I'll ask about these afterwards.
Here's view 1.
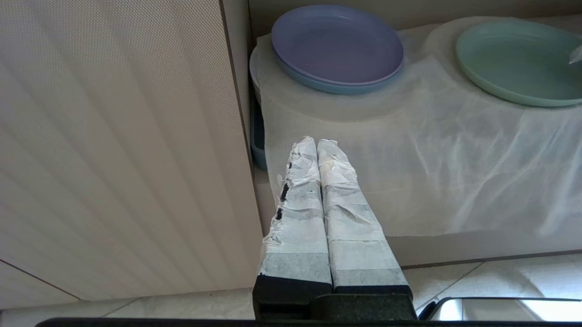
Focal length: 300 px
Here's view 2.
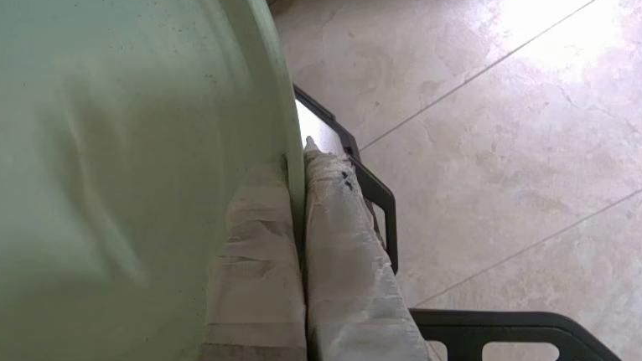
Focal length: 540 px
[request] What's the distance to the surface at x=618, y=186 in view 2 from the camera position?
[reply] 39.6 in
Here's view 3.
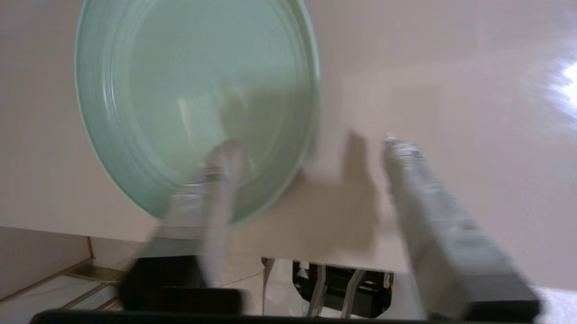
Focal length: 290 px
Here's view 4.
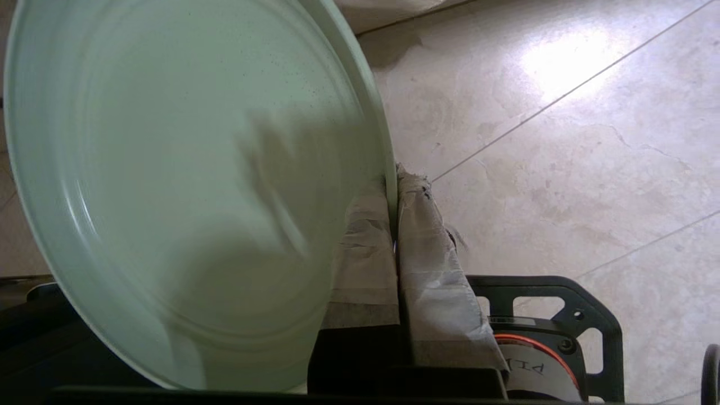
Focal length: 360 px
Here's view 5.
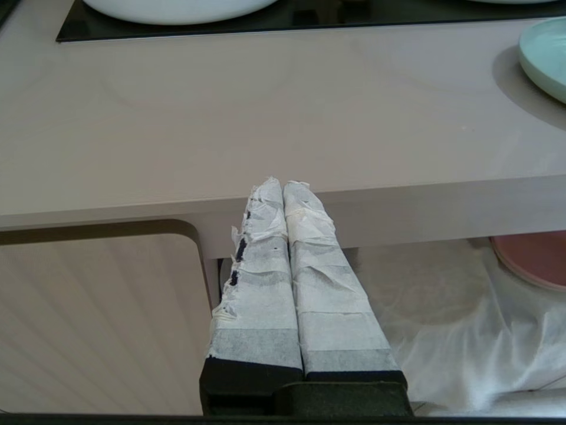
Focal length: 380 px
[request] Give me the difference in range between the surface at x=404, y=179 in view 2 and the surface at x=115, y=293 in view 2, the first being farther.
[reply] 34.5 in
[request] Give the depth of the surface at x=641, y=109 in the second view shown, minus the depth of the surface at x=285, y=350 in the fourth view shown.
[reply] 31.9 in
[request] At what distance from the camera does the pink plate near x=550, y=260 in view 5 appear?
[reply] 30.8 in
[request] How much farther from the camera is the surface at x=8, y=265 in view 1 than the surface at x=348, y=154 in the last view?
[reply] 6.1 in
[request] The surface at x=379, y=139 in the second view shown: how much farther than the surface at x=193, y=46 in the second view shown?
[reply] 35.3 in
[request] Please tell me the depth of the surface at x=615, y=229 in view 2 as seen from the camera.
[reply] 40.2 in
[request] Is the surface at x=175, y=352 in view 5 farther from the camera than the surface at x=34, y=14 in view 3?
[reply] yes
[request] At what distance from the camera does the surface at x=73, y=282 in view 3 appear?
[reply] 62.6 in
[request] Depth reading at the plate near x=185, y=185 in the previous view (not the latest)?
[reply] 6.8 in
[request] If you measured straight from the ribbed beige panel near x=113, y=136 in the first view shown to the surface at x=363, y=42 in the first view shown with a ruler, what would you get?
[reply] 14.8 in
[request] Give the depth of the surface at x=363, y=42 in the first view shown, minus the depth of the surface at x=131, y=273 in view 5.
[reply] 5.2 in
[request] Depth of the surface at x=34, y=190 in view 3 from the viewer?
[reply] 11.2 in
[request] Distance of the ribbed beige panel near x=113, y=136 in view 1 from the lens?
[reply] 10.5 in
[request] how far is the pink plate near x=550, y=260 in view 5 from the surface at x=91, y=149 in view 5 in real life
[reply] 33.0 in
